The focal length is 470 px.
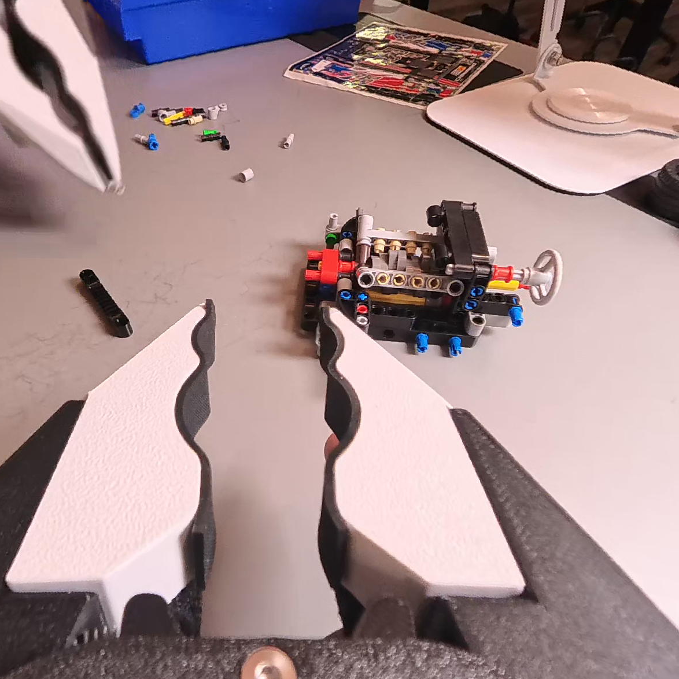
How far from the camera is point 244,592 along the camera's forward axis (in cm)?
15.6

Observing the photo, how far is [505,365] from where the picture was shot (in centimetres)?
23.9

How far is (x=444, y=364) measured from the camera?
23.5 centimetres

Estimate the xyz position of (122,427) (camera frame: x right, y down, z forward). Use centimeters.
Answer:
(-4.1, 1.7, 8.2)

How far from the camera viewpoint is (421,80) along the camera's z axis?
0.475 meters

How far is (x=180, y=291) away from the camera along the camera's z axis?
25.4 centimetres

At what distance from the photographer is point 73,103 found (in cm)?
23.2

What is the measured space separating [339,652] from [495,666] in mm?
17

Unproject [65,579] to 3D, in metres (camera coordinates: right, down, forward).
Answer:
(-0.037, 0.033, 0.057)

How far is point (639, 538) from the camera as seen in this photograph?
18.7cm

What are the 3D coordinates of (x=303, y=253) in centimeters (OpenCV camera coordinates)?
(-2.5, -5.2, 28.5)

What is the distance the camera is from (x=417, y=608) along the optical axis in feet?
0.214

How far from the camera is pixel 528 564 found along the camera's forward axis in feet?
0.226
